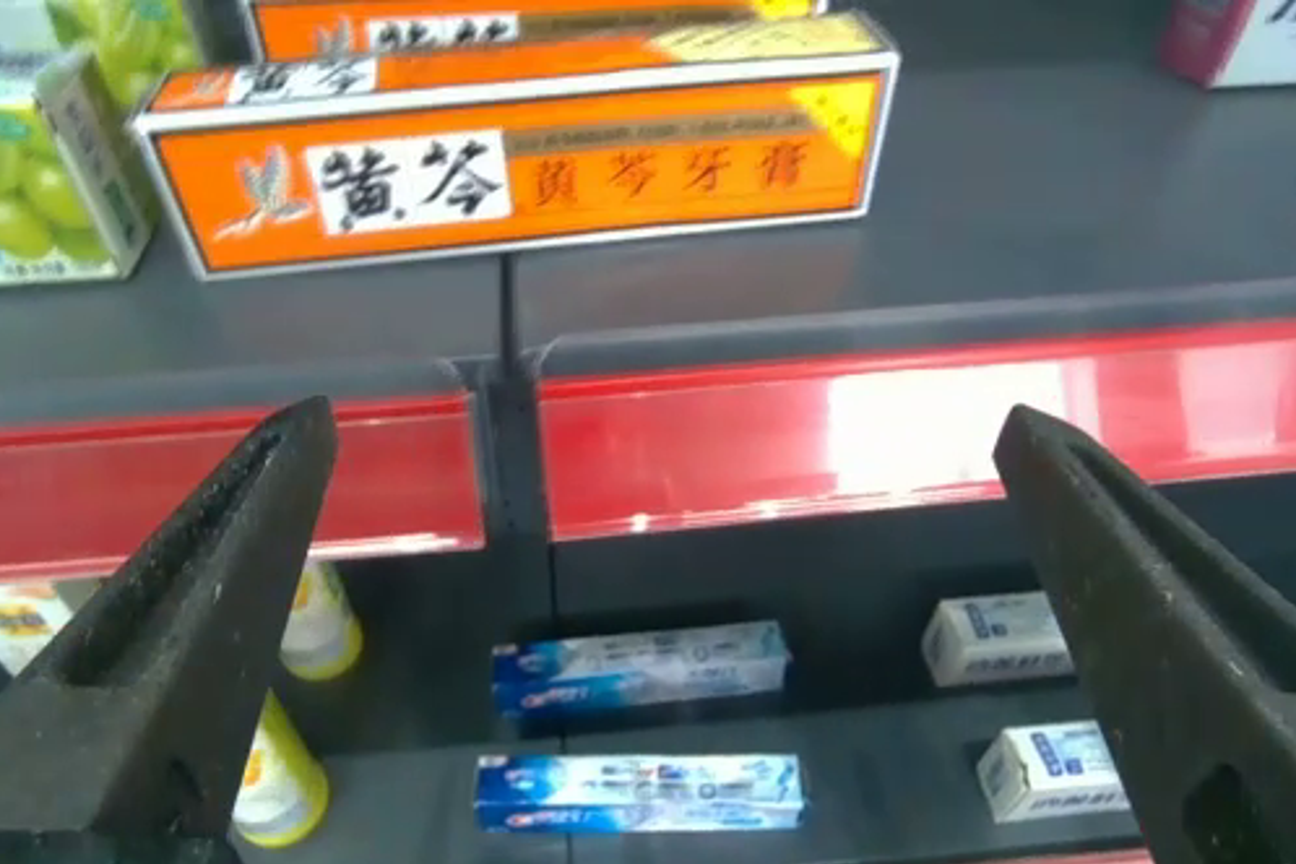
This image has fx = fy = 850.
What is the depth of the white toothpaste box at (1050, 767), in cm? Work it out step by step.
Real size ~ 5.4 cm
Edge pixels: (1046, 727), (1055, 815)
Apparent size = sqrt((1055 - 1046)**2 + (815 - 727)**2) = 88 px
Depth = focal length * real size / apparent size = 850 * 5.4 / 88 = 52.2 cm
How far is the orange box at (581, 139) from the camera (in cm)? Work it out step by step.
Real size ~ 18.9 cm
Edge pixels: (156, 178), (884, 112)
Apparent size = sqrt((884 - 156)**2 + (178 - 112)**2) = 731 px
Depth = focal length * real size / apparent size = 850 * 18.9 / 731 = 22.0 cm
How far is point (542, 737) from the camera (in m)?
0.598
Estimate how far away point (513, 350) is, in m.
0.216
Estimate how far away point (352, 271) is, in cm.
23.6
